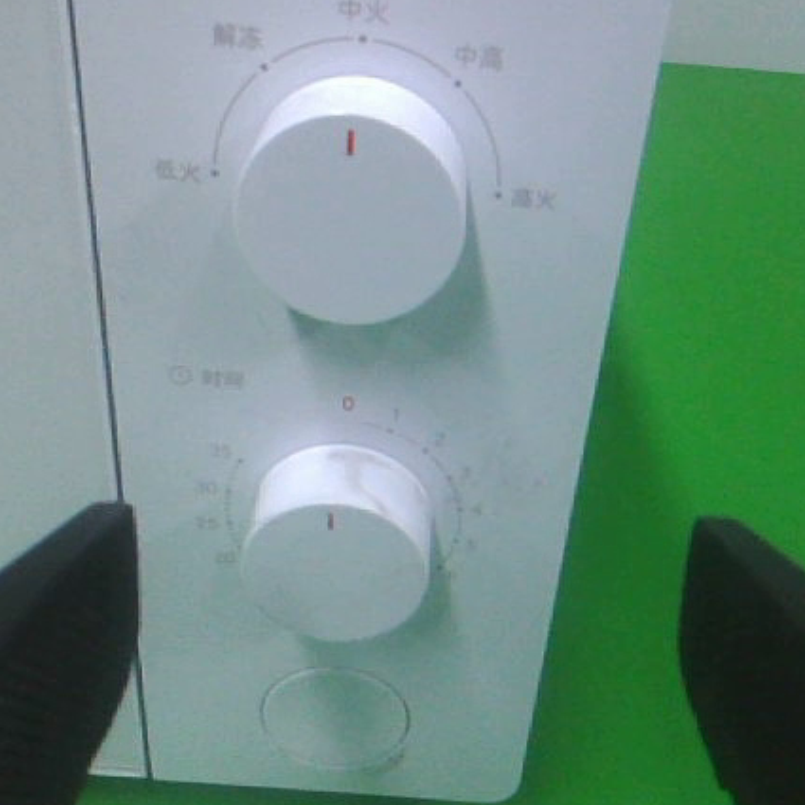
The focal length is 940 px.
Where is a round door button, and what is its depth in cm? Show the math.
Position in the image: (330, 715)
Opposite edges: (262, 721), (408, 721)
Span in pixels = 408 - 262 = 146 px
Actual span ≈ 3.4 cm
Depth = focal length · actual span / span in pixels = 940 · 3.4 / 146 = 21.9 cm
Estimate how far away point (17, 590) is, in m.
0.090
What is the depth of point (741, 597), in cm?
10.5
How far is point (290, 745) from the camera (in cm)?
22.7
